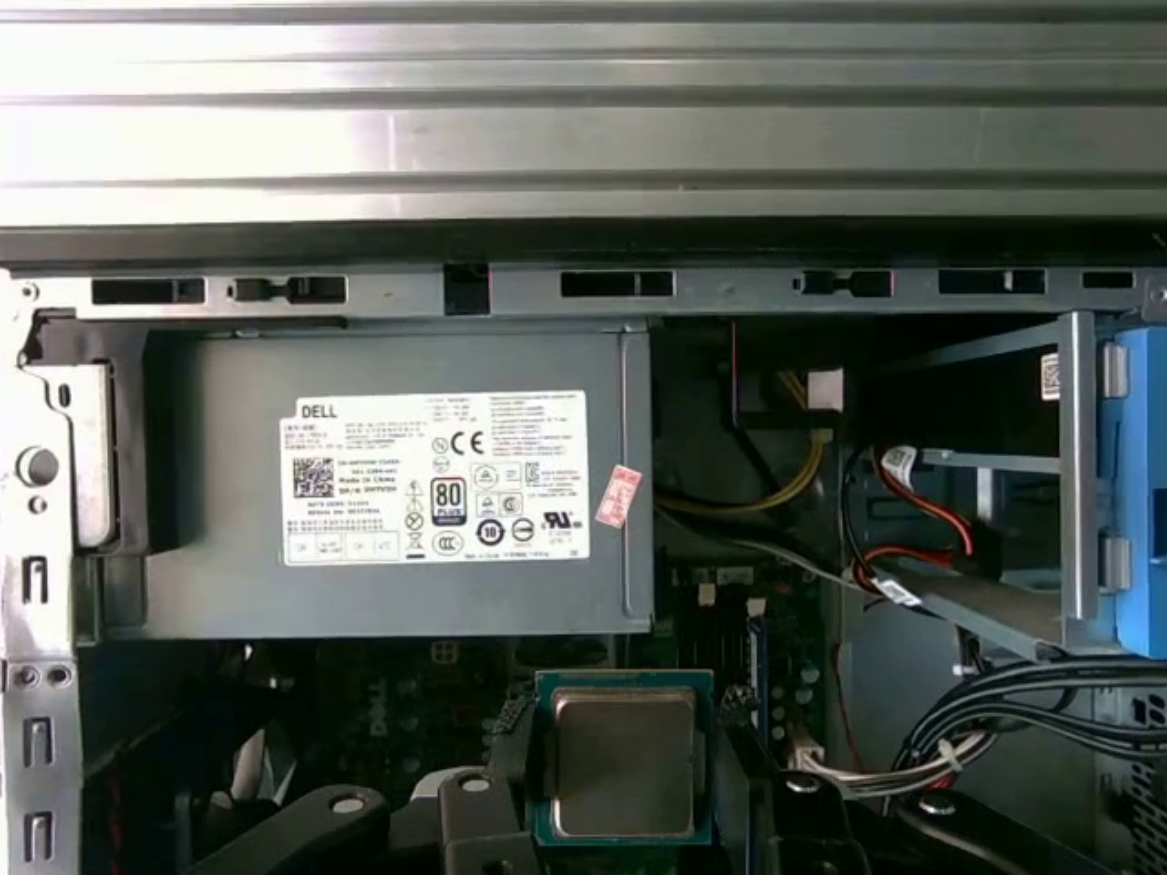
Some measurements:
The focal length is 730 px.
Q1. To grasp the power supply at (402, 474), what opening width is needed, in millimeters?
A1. 77

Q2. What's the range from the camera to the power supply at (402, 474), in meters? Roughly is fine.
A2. 0.18

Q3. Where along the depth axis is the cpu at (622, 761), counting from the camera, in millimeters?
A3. 150

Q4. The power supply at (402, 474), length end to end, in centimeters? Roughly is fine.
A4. 12

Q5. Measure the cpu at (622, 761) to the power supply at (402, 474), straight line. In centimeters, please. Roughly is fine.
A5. 9

